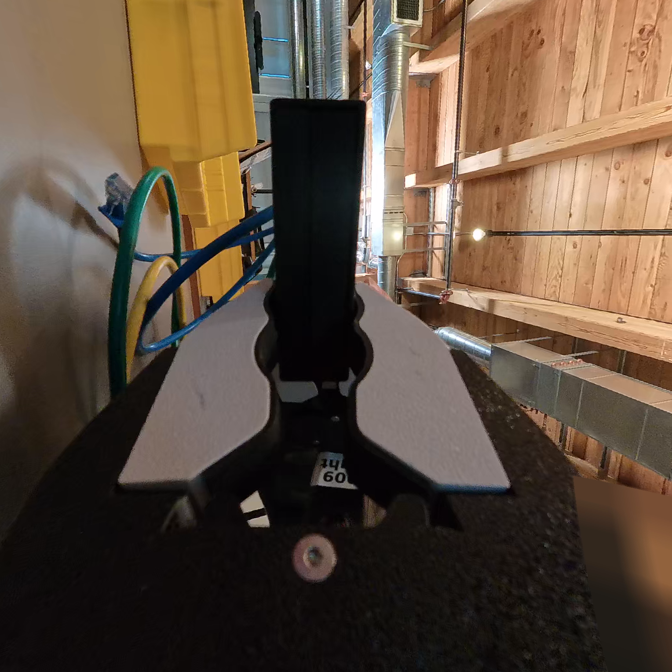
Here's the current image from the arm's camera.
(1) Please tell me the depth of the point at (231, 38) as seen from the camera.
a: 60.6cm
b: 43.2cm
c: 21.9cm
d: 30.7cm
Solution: d
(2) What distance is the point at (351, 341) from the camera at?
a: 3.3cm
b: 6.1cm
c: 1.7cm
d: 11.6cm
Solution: d
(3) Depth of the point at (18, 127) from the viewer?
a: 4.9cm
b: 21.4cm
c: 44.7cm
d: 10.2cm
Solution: d
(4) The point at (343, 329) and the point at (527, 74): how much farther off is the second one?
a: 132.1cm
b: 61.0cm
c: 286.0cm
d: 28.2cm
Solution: c
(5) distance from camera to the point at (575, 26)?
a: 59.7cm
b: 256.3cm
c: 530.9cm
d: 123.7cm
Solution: b
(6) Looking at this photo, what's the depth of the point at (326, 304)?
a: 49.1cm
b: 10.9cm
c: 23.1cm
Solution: b
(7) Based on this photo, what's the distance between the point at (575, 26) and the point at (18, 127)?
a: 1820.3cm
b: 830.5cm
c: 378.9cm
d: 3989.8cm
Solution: c
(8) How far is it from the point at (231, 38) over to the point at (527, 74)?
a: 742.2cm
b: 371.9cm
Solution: b
